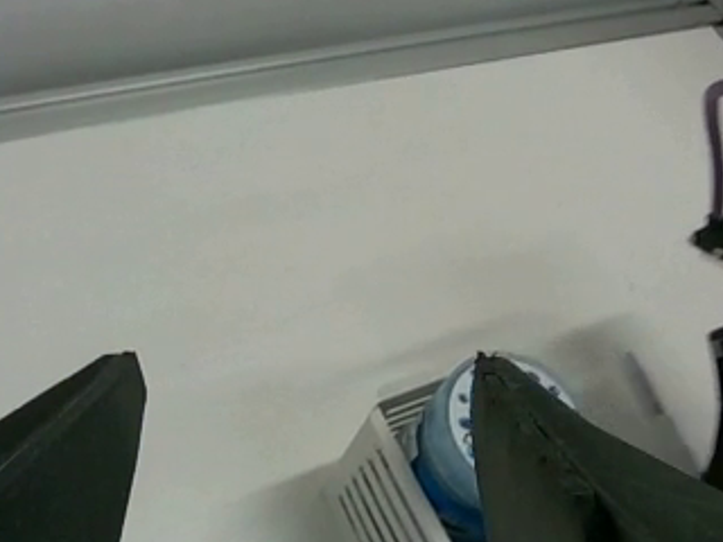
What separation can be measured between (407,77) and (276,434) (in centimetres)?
31.4

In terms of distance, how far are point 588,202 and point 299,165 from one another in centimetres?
21.5

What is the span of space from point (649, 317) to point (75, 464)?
0.536 meters

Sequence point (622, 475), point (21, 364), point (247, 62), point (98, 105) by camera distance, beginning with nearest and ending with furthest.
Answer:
point (622, 475) → point (21, 364) → point (98, 105) → point (247, 62)

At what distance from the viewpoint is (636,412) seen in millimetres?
552

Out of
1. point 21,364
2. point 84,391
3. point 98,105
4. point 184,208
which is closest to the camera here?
point 84,391

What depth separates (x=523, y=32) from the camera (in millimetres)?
765

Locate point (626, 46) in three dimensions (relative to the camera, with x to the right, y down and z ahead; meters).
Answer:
(0.231, -0.196, 0.773)

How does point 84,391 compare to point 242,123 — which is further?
point 242,123

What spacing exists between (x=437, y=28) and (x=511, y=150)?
0.155 meters

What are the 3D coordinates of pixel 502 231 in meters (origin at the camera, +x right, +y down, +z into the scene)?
(0.096, -0.027, 0.605)

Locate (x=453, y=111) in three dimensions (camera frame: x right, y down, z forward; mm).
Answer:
(68, -119, 660)

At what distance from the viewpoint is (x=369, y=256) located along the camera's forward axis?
561 mm

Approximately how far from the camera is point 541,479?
0.332ft

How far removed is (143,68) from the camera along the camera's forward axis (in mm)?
631

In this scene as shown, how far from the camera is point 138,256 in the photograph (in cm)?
51.4

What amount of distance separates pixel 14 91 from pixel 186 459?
0.294 metres

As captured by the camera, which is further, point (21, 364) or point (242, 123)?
point (242, 123)

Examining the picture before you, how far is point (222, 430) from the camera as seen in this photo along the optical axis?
1.539 ft

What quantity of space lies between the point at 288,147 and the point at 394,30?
191mm

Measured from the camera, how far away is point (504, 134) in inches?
26.03

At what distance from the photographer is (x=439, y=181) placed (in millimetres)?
615

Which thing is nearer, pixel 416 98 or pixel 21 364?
pixel 21 364
